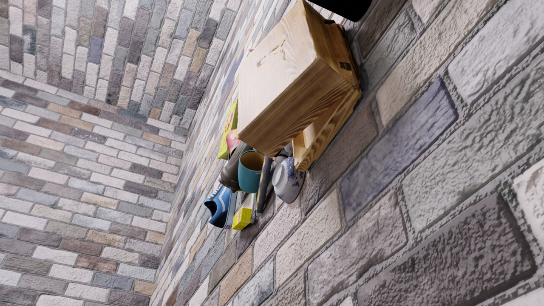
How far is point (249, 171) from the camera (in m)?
1.054
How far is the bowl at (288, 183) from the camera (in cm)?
89.3
